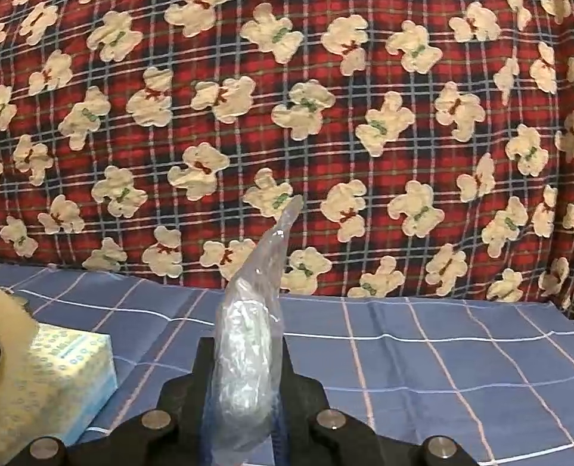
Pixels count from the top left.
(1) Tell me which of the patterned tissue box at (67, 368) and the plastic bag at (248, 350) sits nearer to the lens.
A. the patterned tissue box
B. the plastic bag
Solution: B
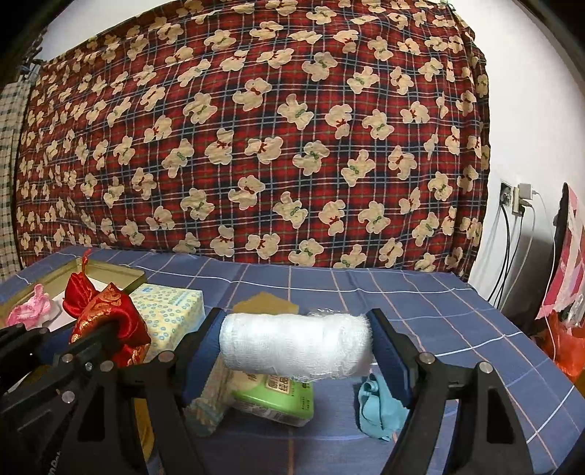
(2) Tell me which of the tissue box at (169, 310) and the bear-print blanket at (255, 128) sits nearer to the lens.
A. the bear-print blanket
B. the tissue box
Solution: B
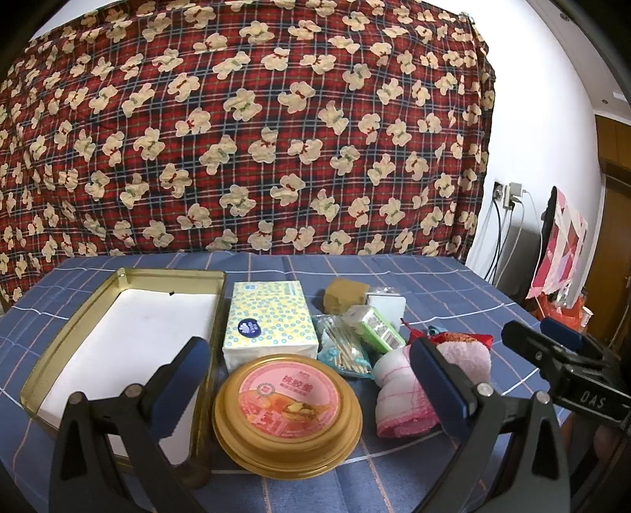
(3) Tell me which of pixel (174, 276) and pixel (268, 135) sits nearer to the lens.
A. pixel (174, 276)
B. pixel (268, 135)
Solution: A
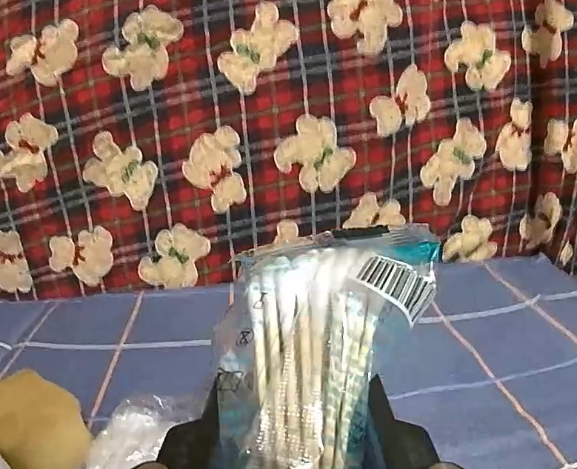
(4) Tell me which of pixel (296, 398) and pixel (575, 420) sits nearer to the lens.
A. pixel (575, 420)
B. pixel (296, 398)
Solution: B
